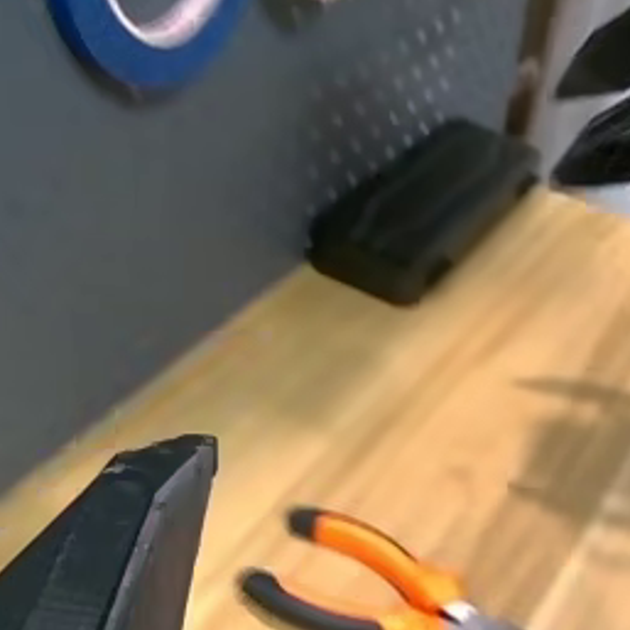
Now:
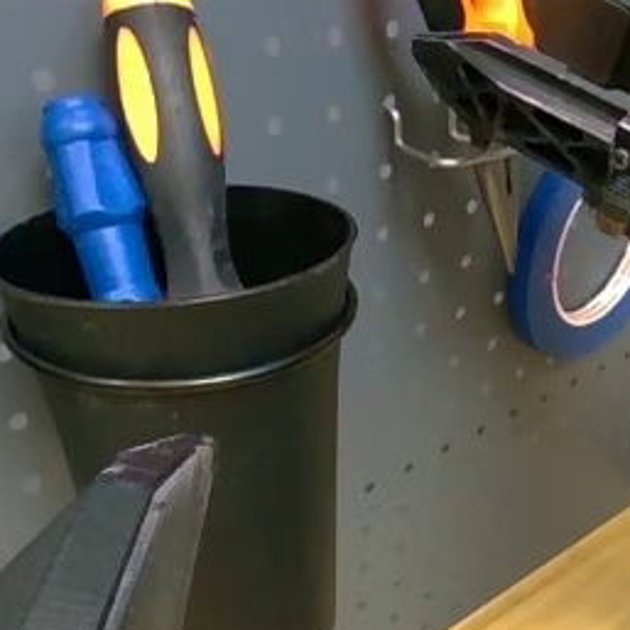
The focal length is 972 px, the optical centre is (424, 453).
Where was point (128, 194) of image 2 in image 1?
out of view
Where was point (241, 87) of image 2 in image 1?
out of view
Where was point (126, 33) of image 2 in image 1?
out of view
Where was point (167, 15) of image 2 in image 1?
out of view
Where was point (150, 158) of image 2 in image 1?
out of view
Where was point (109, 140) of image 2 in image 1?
out of view
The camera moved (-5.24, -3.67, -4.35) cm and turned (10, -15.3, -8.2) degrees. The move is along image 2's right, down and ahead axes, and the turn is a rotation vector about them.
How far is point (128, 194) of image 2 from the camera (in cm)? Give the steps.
In image 1: out of view, so can't triangulate
Depth: about 24.3 cm
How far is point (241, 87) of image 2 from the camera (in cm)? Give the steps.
In image 1: out of view, so can't triangulate
Depth: about 29.0 cm
